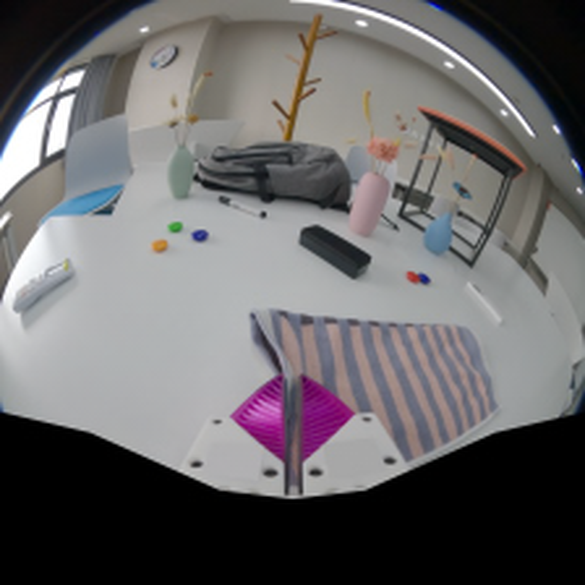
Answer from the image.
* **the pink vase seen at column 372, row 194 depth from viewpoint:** 459 mm
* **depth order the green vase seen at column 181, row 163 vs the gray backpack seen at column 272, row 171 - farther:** the gray backpack
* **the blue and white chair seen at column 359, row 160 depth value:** 1330 mm
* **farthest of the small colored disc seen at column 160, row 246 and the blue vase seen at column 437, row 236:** the blue vase
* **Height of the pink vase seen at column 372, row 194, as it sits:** 136 mm
